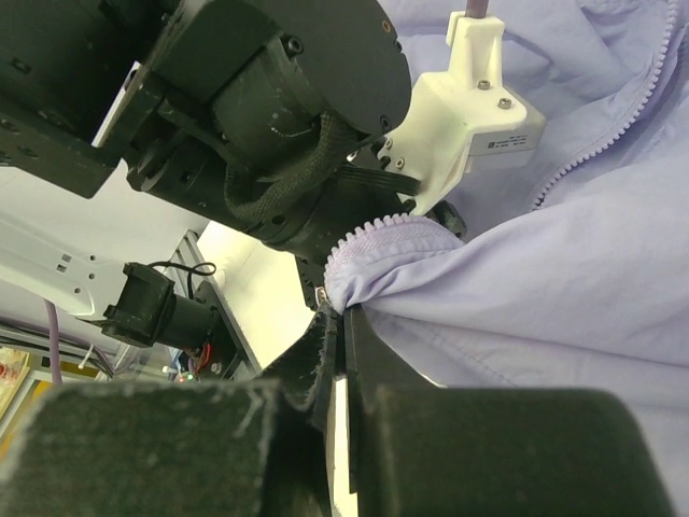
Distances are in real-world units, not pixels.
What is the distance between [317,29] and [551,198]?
19.7cm

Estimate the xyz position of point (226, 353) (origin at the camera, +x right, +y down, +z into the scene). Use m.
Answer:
(-0.139, 0.107, 0.486)

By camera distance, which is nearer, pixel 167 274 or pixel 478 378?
pixel 478 378

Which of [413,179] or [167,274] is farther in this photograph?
[167,274]

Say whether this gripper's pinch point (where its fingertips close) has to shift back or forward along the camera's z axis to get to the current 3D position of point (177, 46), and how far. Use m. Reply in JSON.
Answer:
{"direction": "back", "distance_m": 0.029}

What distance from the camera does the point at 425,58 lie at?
0.304 metres

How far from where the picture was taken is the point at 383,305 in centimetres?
14.0

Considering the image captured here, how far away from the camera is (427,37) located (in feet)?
1.002

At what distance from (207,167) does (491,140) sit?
0.411ft

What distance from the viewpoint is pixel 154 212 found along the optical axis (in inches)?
29.63

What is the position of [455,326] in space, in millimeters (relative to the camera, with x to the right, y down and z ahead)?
(38, 23, 145)

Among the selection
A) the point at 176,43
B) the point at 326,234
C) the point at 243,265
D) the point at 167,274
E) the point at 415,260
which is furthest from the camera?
the point at 167,274

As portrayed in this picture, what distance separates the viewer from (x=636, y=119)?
0.780 ft

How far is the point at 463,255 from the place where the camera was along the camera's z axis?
143mm

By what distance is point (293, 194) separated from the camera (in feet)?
0.518

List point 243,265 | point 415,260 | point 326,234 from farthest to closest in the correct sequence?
point 243,265
point 326,234
point 415,260

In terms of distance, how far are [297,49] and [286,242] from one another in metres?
0.106

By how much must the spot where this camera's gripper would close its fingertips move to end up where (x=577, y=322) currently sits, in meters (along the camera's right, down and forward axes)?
(0.085, 0.004, 0.001)

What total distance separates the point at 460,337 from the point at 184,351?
499 mm

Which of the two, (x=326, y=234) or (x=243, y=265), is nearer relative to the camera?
(x=326, y=234)

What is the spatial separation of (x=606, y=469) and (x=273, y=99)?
12.3cm

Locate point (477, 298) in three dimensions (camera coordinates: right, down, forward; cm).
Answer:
(4.5, 1.3, 14.3)

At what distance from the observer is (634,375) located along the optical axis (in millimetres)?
160

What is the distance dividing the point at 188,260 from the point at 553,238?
0.671m

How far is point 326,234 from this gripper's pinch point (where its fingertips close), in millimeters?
63

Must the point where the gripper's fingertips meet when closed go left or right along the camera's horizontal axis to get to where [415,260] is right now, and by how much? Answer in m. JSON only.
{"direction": "right", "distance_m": 0.025}

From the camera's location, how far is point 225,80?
0.132 metres
